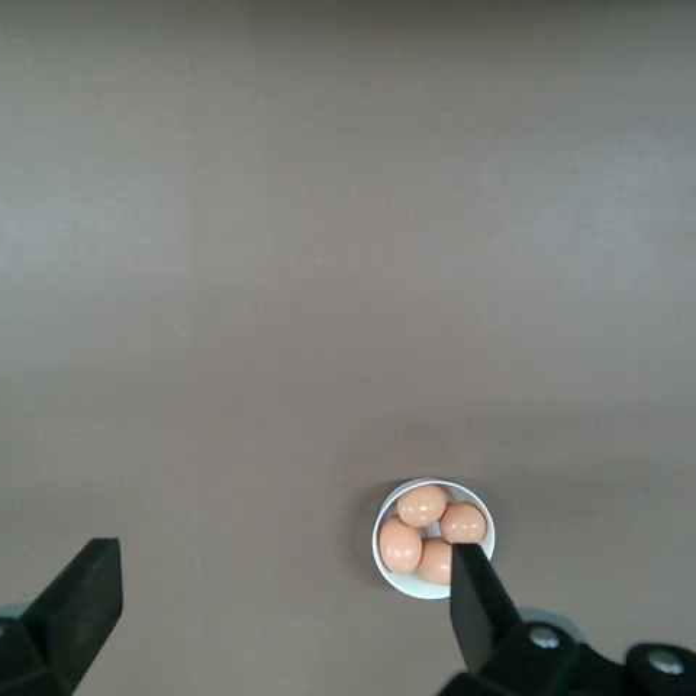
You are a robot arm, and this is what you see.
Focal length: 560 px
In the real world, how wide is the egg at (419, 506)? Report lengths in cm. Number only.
4.8

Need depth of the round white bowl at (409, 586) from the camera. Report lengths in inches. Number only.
21.1

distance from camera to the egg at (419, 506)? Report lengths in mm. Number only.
528

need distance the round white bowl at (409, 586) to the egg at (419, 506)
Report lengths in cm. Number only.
8.0

